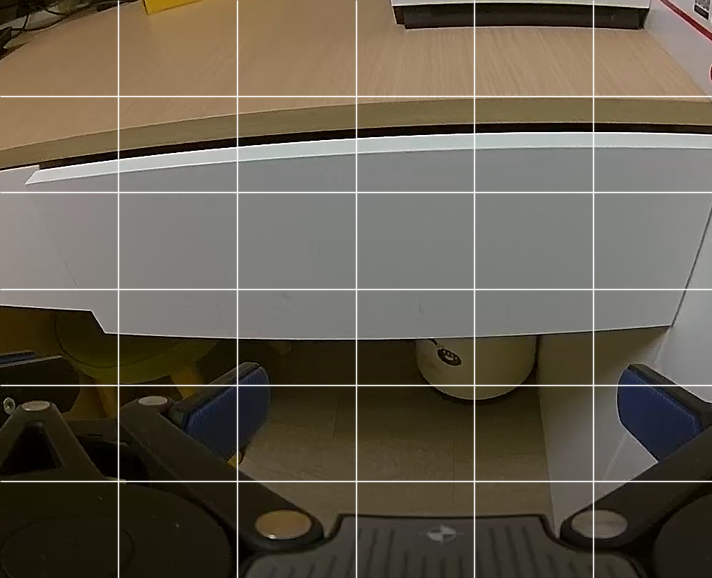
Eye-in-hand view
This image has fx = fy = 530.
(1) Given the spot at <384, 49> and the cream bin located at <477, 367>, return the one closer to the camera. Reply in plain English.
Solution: The spot at <384, 49> is closest.
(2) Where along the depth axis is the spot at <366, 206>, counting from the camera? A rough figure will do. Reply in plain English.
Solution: It's roughly 33cm from the lens.
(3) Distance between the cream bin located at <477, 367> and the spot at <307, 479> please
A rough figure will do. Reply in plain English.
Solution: Approximately 39cm.
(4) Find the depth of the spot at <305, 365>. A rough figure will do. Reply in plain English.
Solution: The depth is 117cm.
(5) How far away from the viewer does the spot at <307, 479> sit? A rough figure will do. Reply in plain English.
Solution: Roughly 99cm.
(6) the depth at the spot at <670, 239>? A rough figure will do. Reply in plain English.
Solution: 30cm or so.
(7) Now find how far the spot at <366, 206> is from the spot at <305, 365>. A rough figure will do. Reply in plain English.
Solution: Roughly 88cm in a straight line.
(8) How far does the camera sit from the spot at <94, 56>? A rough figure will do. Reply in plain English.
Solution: Its depth is about 48cm.
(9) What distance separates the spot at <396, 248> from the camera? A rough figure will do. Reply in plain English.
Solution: That's 35cm.
